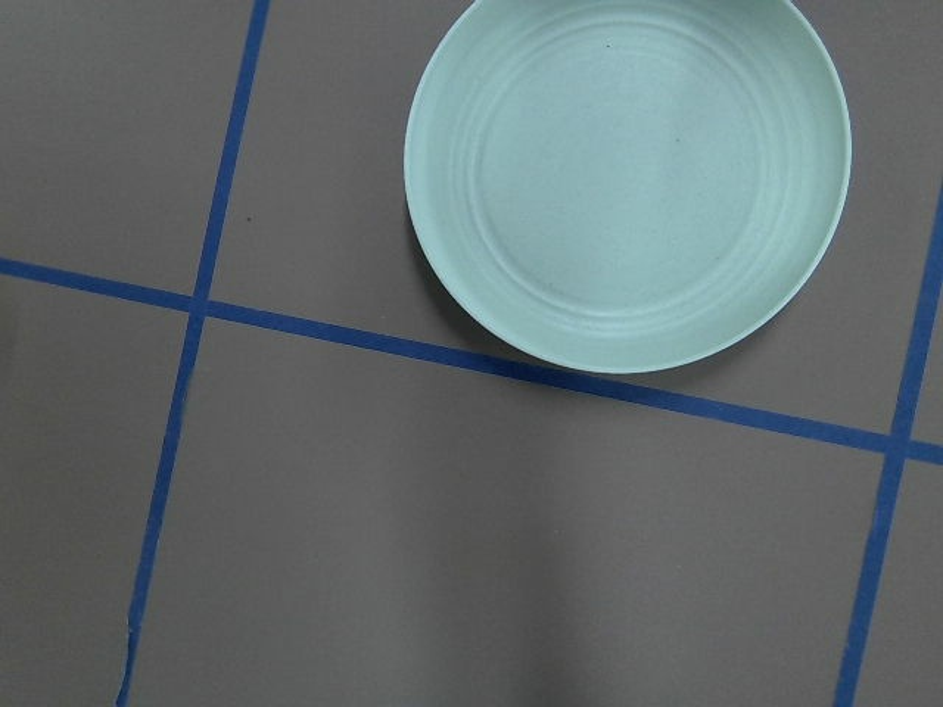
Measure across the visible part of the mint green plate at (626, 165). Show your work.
Real size ≈ 22.7 cm
Edge pixels: (407, 186), (846, 186)
Apparent size = 846 − 407 = 439 px
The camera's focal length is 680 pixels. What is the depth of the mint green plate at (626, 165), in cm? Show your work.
Depth = focal length × real size ÷ apparent size = 680 × 22.7 ÷ 439 = 35.2 cm
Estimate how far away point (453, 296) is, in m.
0.397
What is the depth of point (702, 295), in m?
0.367
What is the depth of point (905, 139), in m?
0.365
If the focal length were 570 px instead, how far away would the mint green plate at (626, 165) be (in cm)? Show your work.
Depth = focal length × real size ÷ apparent size = 570 × 22.7 ÷ 439 = 29.5 cm
